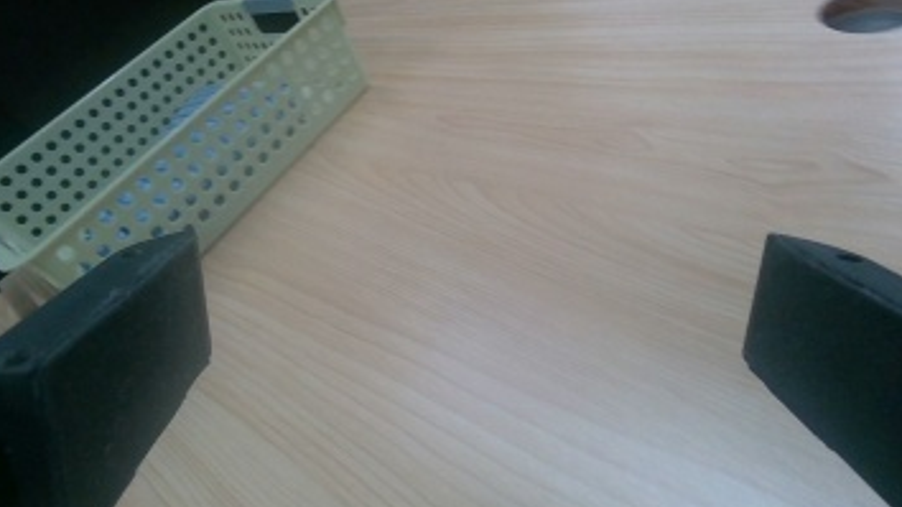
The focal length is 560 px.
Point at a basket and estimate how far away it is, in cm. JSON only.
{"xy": [151, 156], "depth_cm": 34.0}
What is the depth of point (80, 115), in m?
0.483
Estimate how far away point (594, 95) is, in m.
0.347
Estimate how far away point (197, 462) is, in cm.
26.8
